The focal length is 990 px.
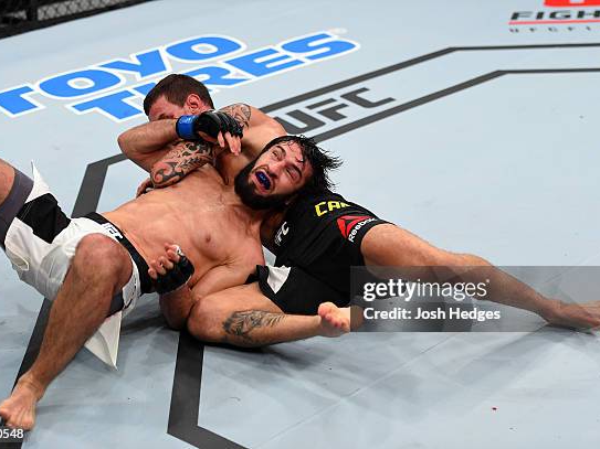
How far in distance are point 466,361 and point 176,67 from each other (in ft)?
9.94

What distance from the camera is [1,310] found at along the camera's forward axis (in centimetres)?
342

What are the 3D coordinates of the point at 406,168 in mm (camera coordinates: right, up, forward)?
(473, 251, 4419)

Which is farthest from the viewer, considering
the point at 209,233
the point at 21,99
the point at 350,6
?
the point at 350,6

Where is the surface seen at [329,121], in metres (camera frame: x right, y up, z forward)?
(0.15, 0.51, 4.88)

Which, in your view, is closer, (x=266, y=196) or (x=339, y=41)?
(x=266, y=196)

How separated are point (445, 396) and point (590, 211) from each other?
1.37 meters

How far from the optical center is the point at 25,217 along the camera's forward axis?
304 cm

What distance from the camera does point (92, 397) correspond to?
297cm

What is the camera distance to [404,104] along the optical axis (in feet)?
16.7

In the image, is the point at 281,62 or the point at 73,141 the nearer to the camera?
the point at 73,141

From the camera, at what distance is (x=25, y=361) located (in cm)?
314

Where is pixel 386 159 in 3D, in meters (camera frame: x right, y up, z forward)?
(0.39, 0.30, 4.50)

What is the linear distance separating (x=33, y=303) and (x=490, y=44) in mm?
3432

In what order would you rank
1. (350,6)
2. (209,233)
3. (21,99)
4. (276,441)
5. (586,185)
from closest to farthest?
(276,441)
(209,233)
(586,185)
(21,99)
(350,6)

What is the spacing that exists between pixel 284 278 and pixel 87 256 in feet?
2.48

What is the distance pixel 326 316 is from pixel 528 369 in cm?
73

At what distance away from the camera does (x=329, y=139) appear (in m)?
4.68

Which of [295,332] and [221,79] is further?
[221,79]

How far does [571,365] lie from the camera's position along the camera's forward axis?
3.11m

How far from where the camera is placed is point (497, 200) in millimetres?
4122

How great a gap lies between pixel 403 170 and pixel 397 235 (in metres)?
1.23

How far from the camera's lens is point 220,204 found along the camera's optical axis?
137 inches
